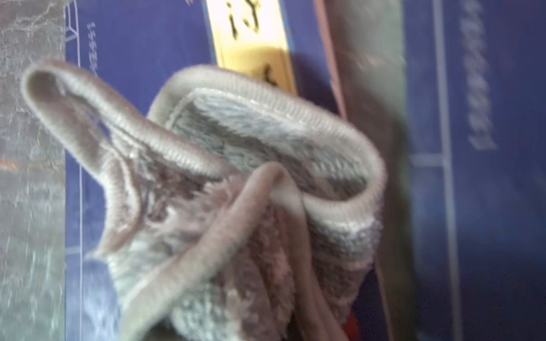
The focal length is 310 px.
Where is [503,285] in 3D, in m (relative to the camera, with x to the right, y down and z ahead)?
(0.058, 0.027, 0.084)

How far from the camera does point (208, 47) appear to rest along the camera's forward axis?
0.390 ft

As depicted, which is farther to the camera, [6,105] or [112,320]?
[6,105]

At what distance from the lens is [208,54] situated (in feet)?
0.389

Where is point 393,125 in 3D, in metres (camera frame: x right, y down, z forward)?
(0.040, -0.014, 0.104)

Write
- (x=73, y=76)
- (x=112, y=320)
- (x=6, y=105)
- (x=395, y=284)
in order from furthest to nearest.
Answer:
(x=6, y=105), (x=112, y=320), (x=395, y=284), (x=73, y=76)

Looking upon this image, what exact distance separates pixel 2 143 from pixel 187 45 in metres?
0.160

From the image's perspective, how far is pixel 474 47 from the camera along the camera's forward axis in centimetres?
8.8

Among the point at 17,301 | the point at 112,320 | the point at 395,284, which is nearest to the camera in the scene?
the point at 395,284

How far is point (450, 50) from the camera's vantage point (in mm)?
90

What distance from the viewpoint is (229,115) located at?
9.0 cm

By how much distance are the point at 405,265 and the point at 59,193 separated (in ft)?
0.563

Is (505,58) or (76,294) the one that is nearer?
(505,58)

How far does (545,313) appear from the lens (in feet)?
0.263

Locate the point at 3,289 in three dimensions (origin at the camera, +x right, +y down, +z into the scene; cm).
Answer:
(-15.5, 6.4, 17.7)

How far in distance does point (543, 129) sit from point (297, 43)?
7.0 centimetres

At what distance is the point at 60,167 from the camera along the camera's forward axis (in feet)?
0.552

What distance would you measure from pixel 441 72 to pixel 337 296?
2.62 inches

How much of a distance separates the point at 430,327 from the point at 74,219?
0.514 feet

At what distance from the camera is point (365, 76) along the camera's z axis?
0.357 ft

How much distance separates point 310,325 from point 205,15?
0.108m

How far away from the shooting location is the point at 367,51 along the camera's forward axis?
10.9cm

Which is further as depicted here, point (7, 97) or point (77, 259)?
point (7, 97)
